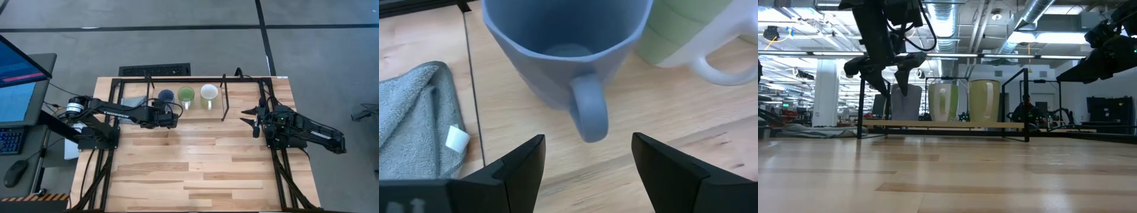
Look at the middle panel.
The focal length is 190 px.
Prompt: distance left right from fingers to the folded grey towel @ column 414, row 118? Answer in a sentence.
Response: For the fingers to line up with the folded grey towel @ column 414, row 118, the hand should shift 17.7 centimetres left.

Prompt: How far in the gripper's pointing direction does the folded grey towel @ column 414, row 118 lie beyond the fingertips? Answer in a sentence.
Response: In the gripper's forward direction, the gap from the tips to the folded grey towel @ column 414, row 118 measures 9.0 centimetres.

